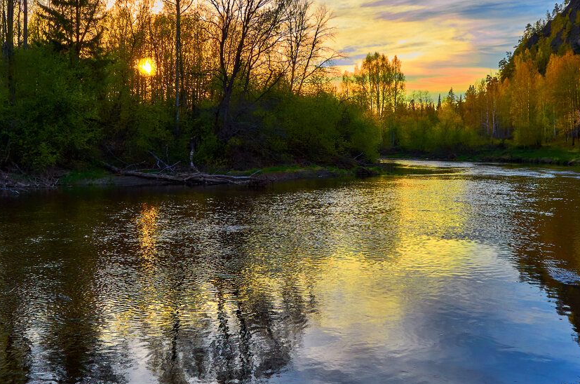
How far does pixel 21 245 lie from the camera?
1533cm

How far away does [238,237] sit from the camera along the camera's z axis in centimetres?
1670

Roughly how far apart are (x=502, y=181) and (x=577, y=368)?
1320 inches

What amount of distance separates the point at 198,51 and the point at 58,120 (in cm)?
2183

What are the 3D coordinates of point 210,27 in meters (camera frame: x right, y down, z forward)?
(-8.42, -17.64, 49.12)

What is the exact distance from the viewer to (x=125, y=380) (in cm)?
686

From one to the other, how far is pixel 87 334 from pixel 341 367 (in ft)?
14.8

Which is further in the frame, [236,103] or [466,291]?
[236,103]

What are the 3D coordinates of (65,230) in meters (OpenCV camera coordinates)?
(-8.19, 1.39, 17.65)

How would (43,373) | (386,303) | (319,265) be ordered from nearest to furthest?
(43,373) < (386,303) < (319,265)

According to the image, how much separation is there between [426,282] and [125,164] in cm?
3352

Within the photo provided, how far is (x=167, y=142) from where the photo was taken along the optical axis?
41.6 meters

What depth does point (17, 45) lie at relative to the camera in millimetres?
39744

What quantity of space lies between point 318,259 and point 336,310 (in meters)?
4.20

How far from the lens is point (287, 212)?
74.0ft

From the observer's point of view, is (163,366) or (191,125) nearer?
(163,366)

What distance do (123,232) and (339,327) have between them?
11.3 m

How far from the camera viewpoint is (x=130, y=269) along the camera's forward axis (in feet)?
42.2

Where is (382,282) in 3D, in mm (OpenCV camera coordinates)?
(2325, 2253, 11506)

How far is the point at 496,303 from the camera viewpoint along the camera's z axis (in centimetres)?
1000

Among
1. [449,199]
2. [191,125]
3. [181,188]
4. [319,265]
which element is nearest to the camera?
[319,265]

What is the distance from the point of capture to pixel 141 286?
11.4m

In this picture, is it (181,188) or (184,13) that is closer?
(181,188)
